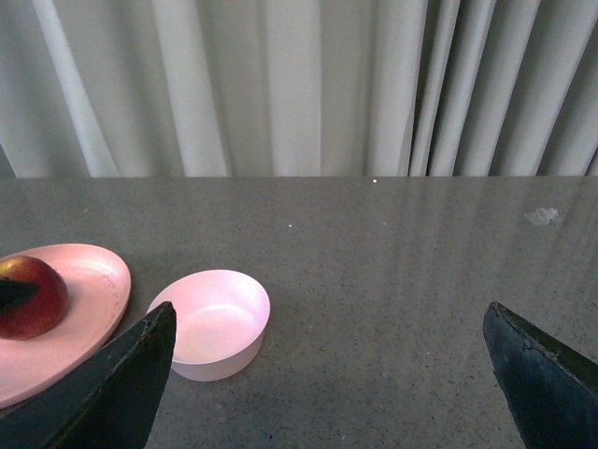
> From the wrist camera view, how far is the bowl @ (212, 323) from the fingertips? Answer in millimeters. Write numbers in words.
Three hundred thirty-one millimetres
> From the wrist camera view, how far is the apple from the fingertips? Answer in millimeters. Write numbers in words.
Three hundred eighty-nine millimetres
